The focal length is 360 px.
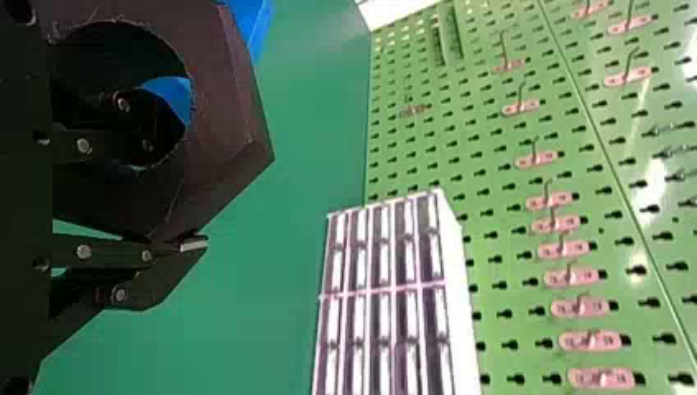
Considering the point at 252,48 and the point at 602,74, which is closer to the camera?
the point at 252,48

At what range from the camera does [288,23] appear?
0.705 m

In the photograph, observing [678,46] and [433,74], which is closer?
[678,46]

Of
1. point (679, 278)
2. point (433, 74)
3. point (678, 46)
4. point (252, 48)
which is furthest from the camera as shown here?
point (433, 74)

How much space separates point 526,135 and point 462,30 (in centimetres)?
44.0

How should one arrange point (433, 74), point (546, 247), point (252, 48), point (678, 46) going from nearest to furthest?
point (252, 48), point (546, 247), point (678, 46), point (433, 74)

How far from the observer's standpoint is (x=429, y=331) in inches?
19.23

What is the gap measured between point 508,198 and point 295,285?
44.4 cm

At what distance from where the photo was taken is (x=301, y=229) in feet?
1.976

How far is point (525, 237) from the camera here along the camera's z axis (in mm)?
642

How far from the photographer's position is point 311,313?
0.579 m

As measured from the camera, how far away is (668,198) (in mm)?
569

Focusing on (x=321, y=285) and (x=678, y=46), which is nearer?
(x=321, y=285)

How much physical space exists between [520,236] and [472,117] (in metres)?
0.328

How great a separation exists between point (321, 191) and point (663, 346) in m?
0.571

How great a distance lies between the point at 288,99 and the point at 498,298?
513mm

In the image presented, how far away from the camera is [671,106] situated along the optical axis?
0.647 metres

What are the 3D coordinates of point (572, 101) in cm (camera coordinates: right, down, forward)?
(46.8, -20.9, 73.9)

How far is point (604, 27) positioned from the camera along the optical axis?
2.621 ft

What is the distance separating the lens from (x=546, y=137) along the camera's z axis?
727mm

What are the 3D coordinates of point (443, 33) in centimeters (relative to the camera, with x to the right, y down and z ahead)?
(27.1, -48.9, 103.2)

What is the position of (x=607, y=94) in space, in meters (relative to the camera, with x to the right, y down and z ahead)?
(0.521, -0.215, 0.711)

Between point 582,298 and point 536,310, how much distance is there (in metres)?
0.070
